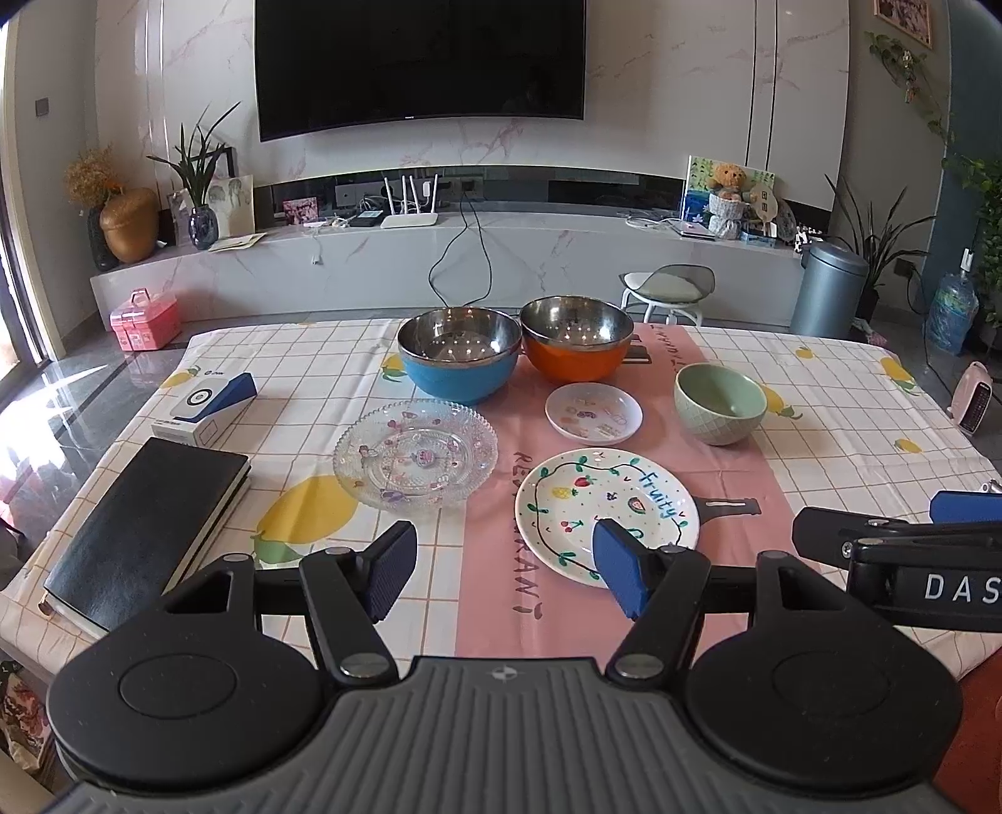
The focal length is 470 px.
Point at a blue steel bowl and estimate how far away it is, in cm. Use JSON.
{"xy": [461, 364], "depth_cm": 41.9}
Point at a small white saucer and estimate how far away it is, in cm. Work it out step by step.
Position in the image: (593, 412)
Endpoints: (545, 414), (642, 414)
Span in pixels = 642 − 545 = 97 px
Actual span ≈ 9.7 cm
Depth = focal length × actual span ÷ span in pixels = 470 × 9.7 ÷ 97 = 47.0 cm
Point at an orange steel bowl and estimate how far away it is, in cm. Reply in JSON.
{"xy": [577, 348], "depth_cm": 44.8}
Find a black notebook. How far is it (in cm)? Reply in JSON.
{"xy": [148, 526], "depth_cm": 30.0}
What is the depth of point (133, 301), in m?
1.423
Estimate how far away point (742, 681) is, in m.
0.051
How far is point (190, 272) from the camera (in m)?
1.515
